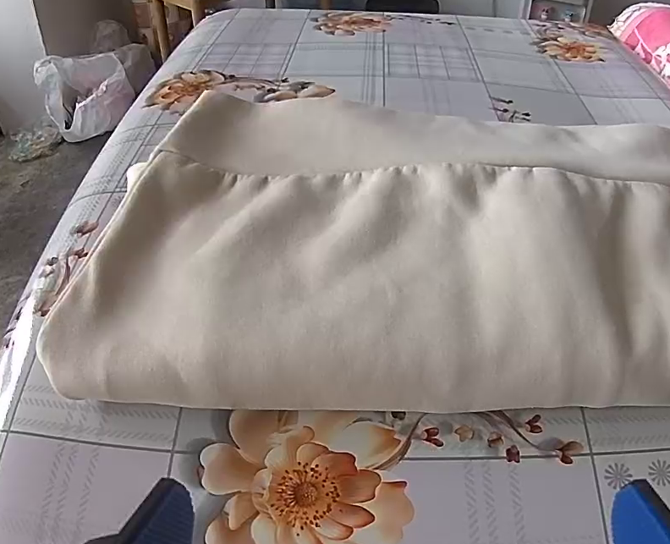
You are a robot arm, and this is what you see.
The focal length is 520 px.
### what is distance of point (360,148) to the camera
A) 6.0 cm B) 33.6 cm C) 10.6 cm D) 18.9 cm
B

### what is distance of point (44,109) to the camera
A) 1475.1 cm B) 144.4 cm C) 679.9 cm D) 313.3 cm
B

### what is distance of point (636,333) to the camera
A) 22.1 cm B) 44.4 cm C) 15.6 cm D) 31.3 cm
A

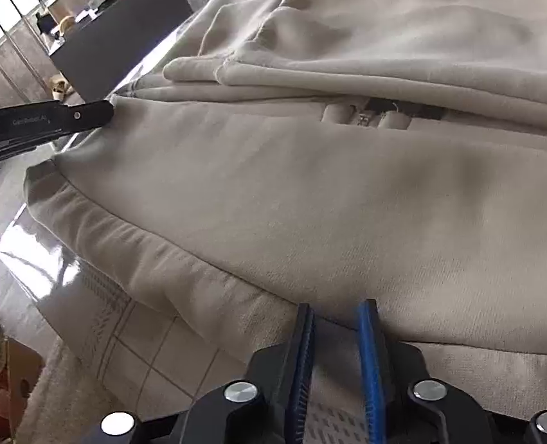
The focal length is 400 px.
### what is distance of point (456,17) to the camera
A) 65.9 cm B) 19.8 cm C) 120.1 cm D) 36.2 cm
B

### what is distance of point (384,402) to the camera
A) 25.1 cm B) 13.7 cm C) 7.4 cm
C

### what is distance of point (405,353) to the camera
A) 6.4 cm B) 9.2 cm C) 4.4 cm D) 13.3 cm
B

